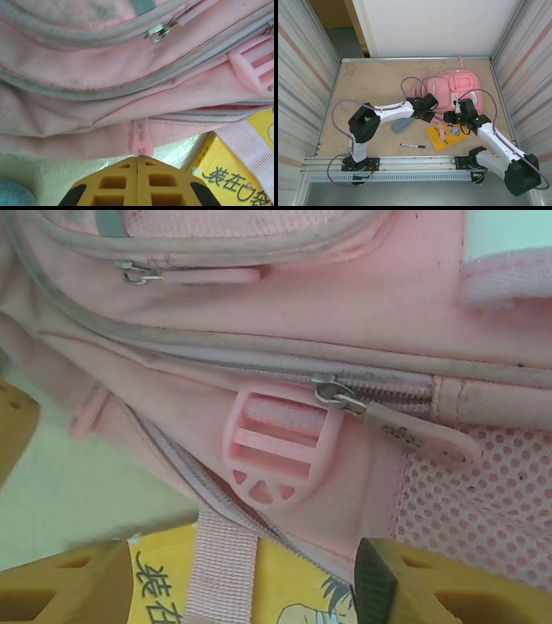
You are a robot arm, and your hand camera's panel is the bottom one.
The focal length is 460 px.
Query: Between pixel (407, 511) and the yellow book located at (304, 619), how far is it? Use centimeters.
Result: 6.3
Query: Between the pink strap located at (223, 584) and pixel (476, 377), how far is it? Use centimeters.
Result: 11.5
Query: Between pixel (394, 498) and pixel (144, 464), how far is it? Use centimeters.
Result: 9.8
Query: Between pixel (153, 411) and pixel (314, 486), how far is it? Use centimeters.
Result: 6.4
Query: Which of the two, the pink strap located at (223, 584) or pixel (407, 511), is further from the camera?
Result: pink strap located at (223, 584)
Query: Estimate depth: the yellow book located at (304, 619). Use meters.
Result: 0.165
